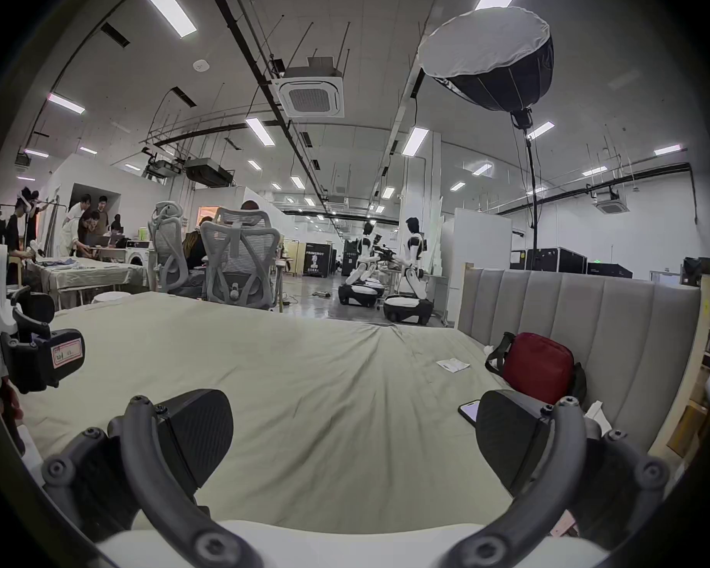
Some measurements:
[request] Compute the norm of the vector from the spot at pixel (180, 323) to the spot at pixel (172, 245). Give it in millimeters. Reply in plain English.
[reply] In the real scene, the spot at pixel (180, 323) and the spot at pixel (172, 245) are separated by 1083 millimeters, point to point.
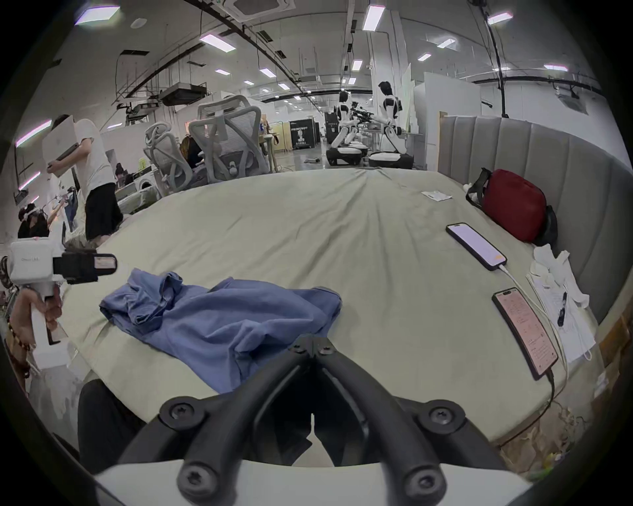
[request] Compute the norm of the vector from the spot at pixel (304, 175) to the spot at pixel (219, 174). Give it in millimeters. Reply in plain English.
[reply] In the real scene, the spot at pixel (304, 175) and the spot at pixel (219, 174) are separated by 751 millimeters, point to point.
